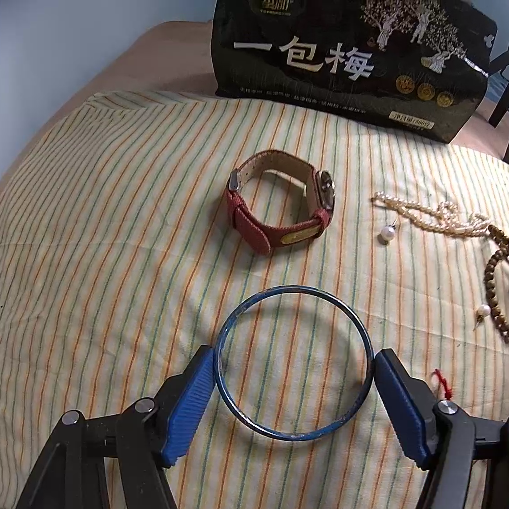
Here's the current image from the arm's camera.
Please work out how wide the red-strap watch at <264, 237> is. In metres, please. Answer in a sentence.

In reality, the red-strap watch at <264, 237> is 0.058 metres wide.

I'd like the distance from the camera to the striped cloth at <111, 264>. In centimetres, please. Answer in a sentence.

Looking through the camera, the striped cloth at <111, 264> is about 12.7 centimetres away.

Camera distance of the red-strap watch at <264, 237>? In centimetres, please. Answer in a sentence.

The red-strap watch at <264, 237> appears at a camera distance of 13.0 centimetres.

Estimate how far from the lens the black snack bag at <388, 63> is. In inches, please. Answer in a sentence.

In this image, the depth of the black snack bag at <388, 63> is roughly 6.3 inches.

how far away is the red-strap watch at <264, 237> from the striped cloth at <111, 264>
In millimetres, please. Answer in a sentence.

The red-strap watch at <264, 237> lies at a distance from the striped cloth at <111, 264> of about 87 millimetres.

